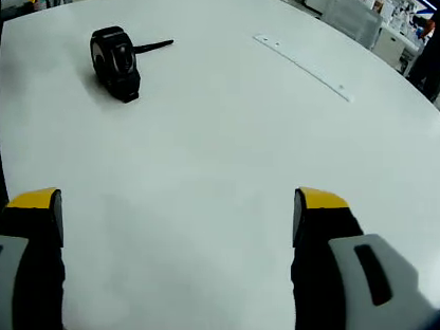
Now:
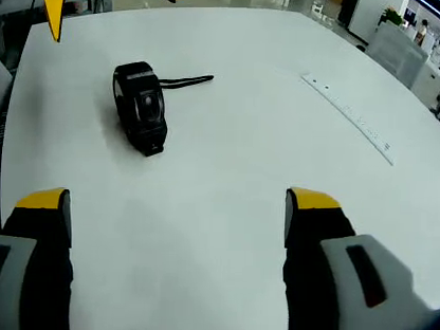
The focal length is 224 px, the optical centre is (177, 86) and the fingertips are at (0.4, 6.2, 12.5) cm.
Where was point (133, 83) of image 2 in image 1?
[109, 39]
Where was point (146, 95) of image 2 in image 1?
[121, 46]
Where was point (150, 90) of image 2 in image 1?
[124, 43]
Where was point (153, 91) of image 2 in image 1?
[126, 44]
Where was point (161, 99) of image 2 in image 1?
[133, 52]
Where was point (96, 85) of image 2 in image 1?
[74, 59]
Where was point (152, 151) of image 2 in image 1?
[130, 97]
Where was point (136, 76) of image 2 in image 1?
[111, 35]
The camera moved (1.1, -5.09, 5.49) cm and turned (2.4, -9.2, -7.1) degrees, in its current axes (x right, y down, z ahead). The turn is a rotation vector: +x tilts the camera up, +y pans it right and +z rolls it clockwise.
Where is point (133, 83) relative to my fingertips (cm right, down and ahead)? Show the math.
Same point in image 1: (109, 39)
Lens distortion: small
With the camera's turn undone = (109, 39) rotated by (-2.4, 9.2, 7.1) degrees = (152, 45)
Shift in y = 45 − 83 = -38 px
Pixels from centre = 45 − 86 = -41 px
Depth = (focal length × move down − pixels from centre × move ahead) ÷ shift = (224 × (-5.09) − (-41) × 5.49) ÷ (-38) = (-1140.16 − (-225.09)) ÷ (-38) = -915.07 ÷ (-38) = 24.1 cm
Right of the camera = (x − centre x) × depth ÷ focal length = (133 − 177) × 24.1 ÷ 224 = -4.7 cm
Down from the camera = (y − centre y) × depth ÷ focal length = (83 − 86) × 24.1 ÷ 224 = -0.3 cm
Offset = (right, down, depth) − fingertips = (-4.7, -0.3, 24.1) − (0.4, 6.2, 12.5) = (-5.1, -6.5, 11.6) cm
Between the fingers? no
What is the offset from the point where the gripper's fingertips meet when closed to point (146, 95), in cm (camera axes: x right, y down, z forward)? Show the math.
Same point in image 1: (121, 46)
Lens distortion: small
With the camera's turn undone = (121, 46) rotated by (-2.4, 9.2, 7.1) degrees = (163, 52)
Shift in y = 52 − 95 = -43 px
Pixels from centre = 52 − 86 = -34 px
Depth = (focal length × move down − pixels from centre × move ahead) ÷ shift = (224 × (-5.09) − (-34) × 5.49) ÷ (-43) = (-1140.16 − (-186.66)) ÷ (-43) = -953.5 ÷ (-43) = 22.2 cm
Right of the camera = (x − centre x) × depth ÷ focal length = (146 − 177) × 22.2 ÷ 224 = -3.1 cm
Down from the camera = (y − centre y) × depth ÷ focal length = (95 − 86) × 22.2 ÷ 224 = 0.9 cm
Offset = (right, down, depth) − fingertips = (-3.1, 0.9, 22.2) − (0.4, 6.2, 12.5) = (-3.5, -5.3, 9.7) cm
Between the fingers? no
